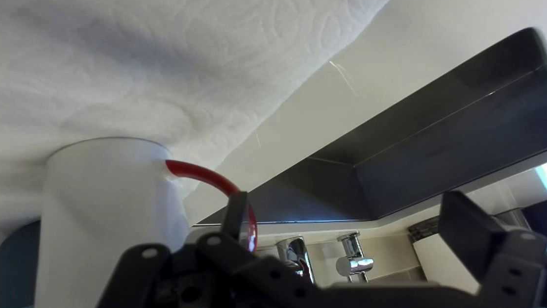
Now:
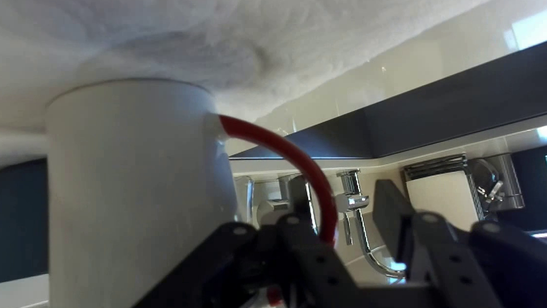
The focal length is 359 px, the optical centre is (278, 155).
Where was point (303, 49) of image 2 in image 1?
[213, 104]
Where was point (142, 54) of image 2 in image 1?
[97, 117]
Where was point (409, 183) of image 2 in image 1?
[415, 244]
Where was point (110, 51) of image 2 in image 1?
[75, 116]
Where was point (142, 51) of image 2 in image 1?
[97, 114]
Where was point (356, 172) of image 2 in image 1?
[355, 235]
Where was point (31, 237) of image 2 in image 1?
[29, 279]
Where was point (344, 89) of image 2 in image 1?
[274, 138]
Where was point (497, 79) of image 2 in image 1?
[471, 132]
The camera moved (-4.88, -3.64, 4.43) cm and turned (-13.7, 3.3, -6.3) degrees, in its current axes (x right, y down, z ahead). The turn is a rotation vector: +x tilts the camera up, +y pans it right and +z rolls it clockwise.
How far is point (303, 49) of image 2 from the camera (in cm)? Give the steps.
Same point in image 1: (213, 104)
Lens distortion: small
Without the rotation = (213, 104) rotated by (13.7, -3.3, 6.3) degrees = (198, 2)
Shift in x = 198 − 303 = -105 px
Pixels from centre = 198 − 278 = -80 px
Depth = (focal length × move right − pixels from centre × move ahead) / shift = (359 × (-4.88) − (-80) × 4.43) / (-105) = (-1751.92 − (-354.4)) / (-105) = -1397.52 / (-105) = 13.3 cm
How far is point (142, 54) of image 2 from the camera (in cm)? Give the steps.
Same point in image 1: (97, 117)
Lens distortion: small
Without the rotation = (97, 117) rotated by (13.7, -3.3, 6.3) degrees = (68, 0)
Shift in x = 68 − 142 = -74 px
Pixels from centre = 68 − 278 = -210 px
Depth = (focal length × move right − pixels from centre × move ahead) / shift = (359 × (-4.88) − (-210) × 4.43) / (-74) = (-1751.92 − (-930.3)) / (-74) = -821.62 / (-74) = 11.1 cm
